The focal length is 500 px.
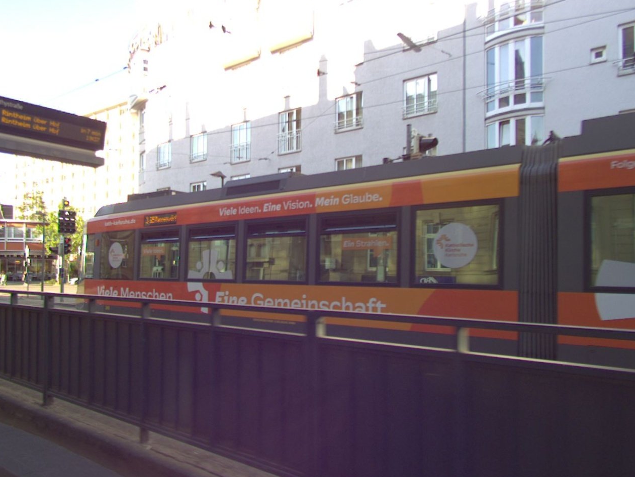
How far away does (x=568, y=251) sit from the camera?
22.8ft

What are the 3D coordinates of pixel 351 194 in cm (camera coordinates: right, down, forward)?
(56, -72, 880)

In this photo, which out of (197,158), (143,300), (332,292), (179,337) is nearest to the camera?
(332,292)

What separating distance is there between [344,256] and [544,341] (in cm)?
326

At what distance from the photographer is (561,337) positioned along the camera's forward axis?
6977 millimetres

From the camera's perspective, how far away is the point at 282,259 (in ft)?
36.4

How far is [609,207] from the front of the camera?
672 centimetres

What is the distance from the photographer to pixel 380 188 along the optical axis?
8.50 meters

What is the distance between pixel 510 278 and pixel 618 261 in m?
1.24

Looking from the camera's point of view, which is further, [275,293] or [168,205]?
[168,205]

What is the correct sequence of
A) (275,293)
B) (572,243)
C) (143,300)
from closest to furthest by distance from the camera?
(572,243)
(275,293)
(143,300)

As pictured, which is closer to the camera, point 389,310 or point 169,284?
point 389,310

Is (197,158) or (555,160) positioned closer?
(555,160)

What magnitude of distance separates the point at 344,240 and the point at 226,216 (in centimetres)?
290

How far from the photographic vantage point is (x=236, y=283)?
33.2ft

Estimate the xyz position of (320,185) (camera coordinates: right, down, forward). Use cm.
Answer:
(3, -95, 943)

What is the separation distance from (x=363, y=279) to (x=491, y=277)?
199 centimetres

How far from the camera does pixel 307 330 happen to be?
9.04 m

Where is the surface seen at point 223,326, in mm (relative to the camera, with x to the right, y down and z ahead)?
(-1953, 1784, 10255)

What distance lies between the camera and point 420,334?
7.90 metres

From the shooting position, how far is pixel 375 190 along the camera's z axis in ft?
28.0

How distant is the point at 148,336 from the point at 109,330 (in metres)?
1.73

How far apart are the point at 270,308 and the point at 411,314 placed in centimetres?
283
